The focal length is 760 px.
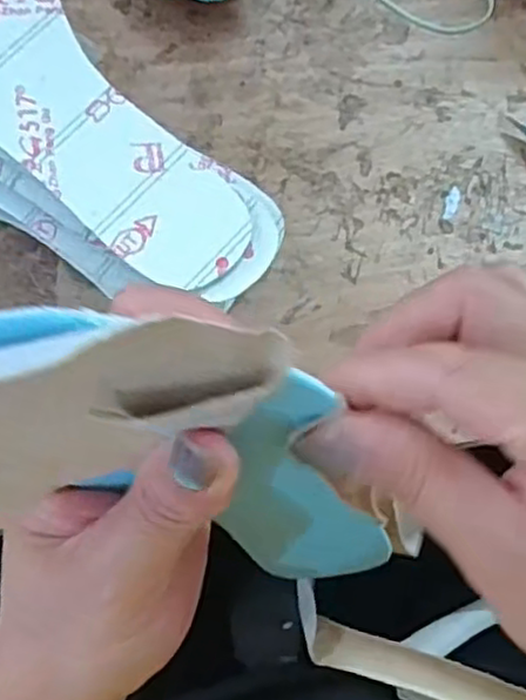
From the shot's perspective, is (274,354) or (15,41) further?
(15,41)

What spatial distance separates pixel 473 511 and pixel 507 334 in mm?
46

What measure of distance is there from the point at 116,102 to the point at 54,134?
0.096ft

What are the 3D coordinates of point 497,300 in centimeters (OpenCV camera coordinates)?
(6.0, -1.3, 19.4)

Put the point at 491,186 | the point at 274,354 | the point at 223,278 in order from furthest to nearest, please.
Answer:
the point at 491,186
the point at 223,278
the point at 274,354

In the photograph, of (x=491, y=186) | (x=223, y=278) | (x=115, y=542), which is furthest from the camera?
(x=491, y=186)

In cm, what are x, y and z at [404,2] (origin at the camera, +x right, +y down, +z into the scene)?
(7.8, -18.9, 43.7)

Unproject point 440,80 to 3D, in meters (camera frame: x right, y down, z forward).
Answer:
(0.095, -0.142, 0.417)

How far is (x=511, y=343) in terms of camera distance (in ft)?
0.63

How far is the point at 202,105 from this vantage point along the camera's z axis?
417mm

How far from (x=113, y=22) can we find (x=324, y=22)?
0.12 metres

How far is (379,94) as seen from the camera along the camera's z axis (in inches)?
16.34

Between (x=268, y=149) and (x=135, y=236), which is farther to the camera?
(x=268, y=149)

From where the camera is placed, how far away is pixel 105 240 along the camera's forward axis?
1.020ft

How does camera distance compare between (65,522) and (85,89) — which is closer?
(65,522)

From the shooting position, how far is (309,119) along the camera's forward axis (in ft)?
1.35

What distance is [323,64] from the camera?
42.4 cm

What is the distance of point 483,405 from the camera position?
176mm

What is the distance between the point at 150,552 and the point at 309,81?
11.92 inches

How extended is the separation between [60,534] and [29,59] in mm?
220

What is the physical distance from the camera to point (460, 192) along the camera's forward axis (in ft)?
1.28

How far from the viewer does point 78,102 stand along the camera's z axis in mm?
329

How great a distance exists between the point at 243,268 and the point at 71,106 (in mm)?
100
